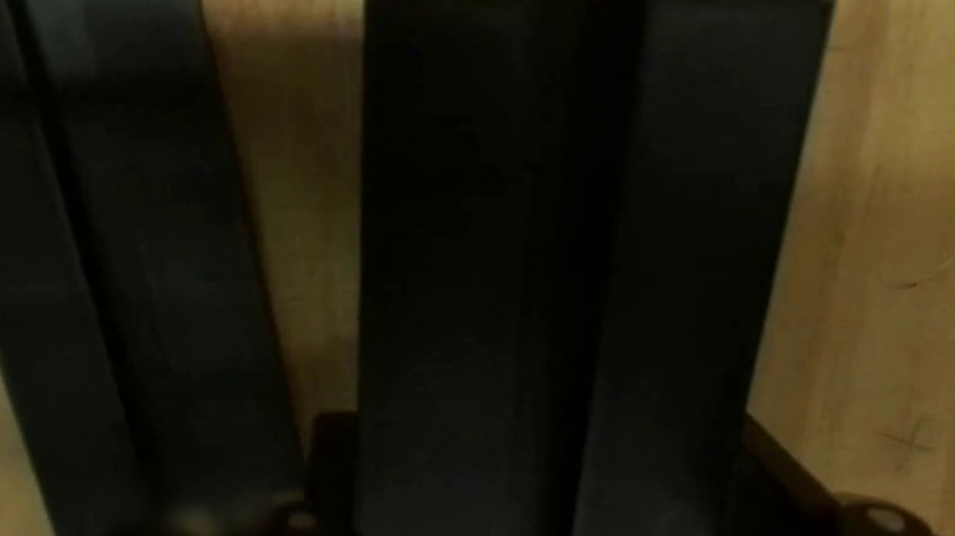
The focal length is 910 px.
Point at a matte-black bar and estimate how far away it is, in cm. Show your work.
Pixel: (113, 1)
Endpoints: (82, 209), (240, 171)
Apparent span = √((240 − 82)² + (209 − 171)²) = 163 px
Actual span ≈ 3.7 cm
Depth = focal length × actual span / apparent span = 910 × 3.7 / 163 = 20.7 cm
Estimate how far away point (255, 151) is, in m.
0.213
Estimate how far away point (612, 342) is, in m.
0.137
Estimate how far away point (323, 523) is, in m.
0.121
